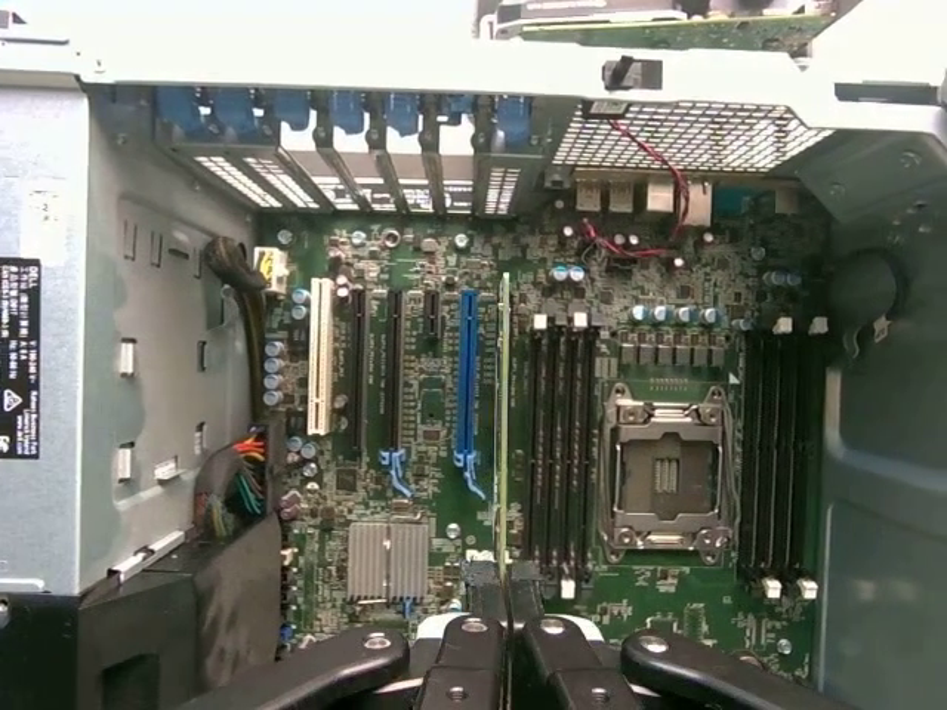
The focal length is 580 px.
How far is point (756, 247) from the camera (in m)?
0.332
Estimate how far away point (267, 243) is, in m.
0.329
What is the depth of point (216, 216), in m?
0.282
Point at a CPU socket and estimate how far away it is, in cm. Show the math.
Position in the image: (666, 472)
Opposite edges: (664, 548), (667, 403)
Size in pixels = sqrt((667 - 664)^2 + (548 - 403)^2) = 145 px
Physical size: about 8.3 cm
Depth = focal length * physical size / size in pixels = 580 * 8.3 / 145 = 33.2 cm
